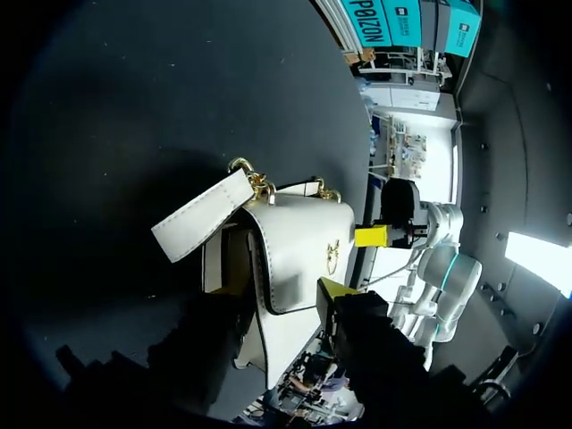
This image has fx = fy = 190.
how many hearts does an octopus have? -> three
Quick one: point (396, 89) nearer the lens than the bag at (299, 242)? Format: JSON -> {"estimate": false}
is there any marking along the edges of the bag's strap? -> Yes, a line of stitching runs along its edges.
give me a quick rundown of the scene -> A white handbag with gold-coloured hardware is on a dark surface, right by the gripper's dark fingers with yellow pads. A white robot arm with another gripper is on the right, and there are teal boxes at the top. The background looks like an indoor workspace with shelves and bright lights.
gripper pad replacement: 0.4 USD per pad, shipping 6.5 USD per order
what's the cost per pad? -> 0.4 USD per pad
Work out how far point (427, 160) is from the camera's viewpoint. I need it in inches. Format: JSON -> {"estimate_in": 138.3}
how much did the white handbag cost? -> The photo doesn't show a price, so I can't tell.
